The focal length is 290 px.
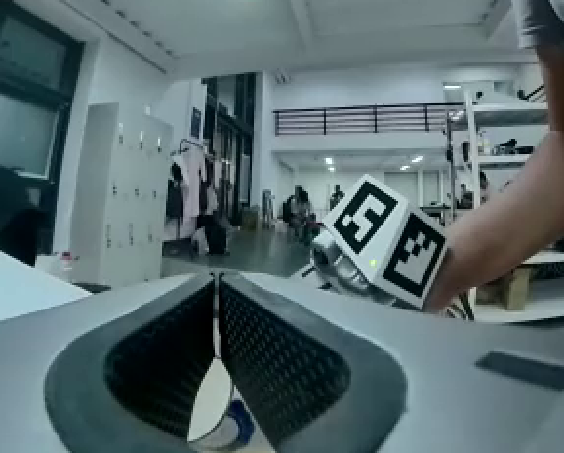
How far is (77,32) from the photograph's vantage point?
78.18 inches

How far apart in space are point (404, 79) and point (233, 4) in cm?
350.7

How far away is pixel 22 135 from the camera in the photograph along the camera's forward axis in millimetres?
1892

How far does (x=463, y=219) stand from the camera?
0.28m

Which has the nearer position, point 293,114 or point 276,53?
point 276,53

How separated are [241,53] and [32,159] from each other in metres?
2.65

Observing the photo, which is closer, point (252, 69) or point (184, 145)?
point (252, 69)

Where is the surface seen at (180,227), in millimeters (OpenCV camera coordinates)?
(-1323, 54, 3823)

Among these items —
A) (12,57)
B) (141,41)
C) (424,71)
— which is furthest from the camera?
(424,71)

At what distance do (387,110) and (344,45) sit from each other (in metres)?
2.09

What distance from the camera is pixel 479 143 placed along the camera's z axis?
2.30 m

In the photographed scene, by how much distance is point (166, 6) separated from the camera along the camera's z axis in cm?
217.6

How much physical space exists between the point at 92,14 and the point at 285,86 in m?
3.49

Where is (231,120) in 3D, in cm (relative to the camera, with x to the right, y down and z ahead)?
(-77.8, -166.9, 442.3)

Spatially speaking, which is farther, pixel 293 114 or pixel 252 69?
pixel 293 114

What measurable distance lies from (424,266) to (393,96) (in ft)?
17.05

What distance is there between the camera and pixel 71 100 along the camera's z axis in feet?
7.31

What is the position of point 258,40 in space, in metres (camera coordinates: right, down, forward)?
(-0.201, -2.152, 2.977)

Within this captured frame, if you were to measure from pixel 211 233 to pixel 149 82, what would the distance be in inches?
89.18

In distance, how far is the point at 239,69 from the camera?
317.9cm

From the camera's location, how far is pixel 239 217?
16.950 feet

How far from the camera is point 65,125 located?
2.24m

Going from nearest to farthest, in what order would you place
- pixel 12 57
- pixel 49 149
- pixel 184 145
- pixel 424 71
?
pixel 12 57, pixel 49 149, pixel 184 145, pixel 424 71
